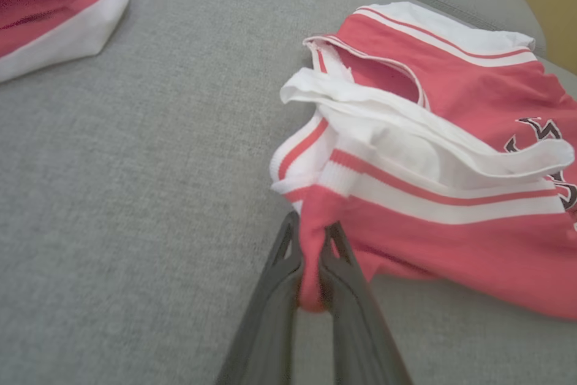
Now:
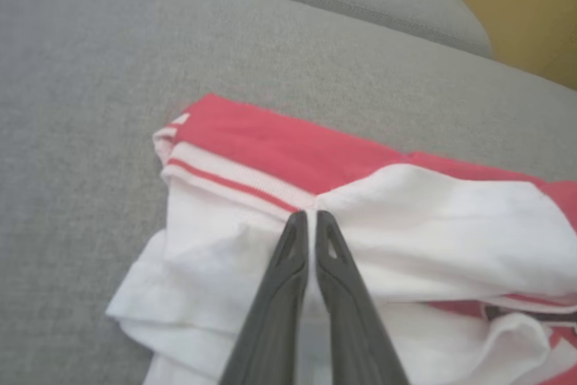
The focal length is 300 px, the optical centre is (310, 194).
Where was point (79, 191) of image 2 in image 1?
[237, 85]
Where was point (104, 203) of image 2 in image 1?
[253, 95]
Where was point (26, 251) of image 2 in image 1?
[210, 111]
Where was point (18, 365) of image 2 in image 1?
[210, 169]
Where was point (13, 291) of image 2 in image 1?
[205, 131]
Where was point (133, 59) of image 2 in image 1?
[261, 8]
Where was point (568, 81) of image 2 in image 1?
out of view
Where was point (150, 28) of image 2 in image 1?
out of view
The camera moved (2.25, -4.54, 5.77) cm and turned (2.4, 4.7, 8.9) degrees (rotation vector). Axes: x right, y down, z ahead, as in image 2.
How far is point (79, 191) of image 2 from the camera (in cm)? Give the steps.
In image 1: (237, 85)
Lens distortion: small
Without the rotation = (237, 85) rotated by (-2.4, -4.7, -8.9) degrees = (196, 111)
Disparity in x = 196 - 79 = 117 px
Pixels from centre = 196 - 310 = -114 px
Depth = (focal length * move right - pixels from centre * move ahead) / disparity = (300 * 2.25 - (-114) * 5.77) / 117 = (675 - (-657.78)) / 117 = 1332.78 / 117 = 11.4 cm
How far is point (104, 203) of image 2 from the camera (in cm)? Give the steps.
In image 1: (253, 95)
Lens distortion: small
Without the rotation = (253, 95) rotated by (-2.4, -4.7, -8.9) degrees = (214, 119)
Disparity in x = 214 - 104 = 110 px
Pixels from centre = 214 - 310 = -96 px
Depth = (focal length * move right - pixels from centre * move ahead) / disparity = (300 * 2.25 - (-96) * 5.77) / 110 = (675 - (-553.92)) / 110 = 1228.92 / 110 = 11.2 cm
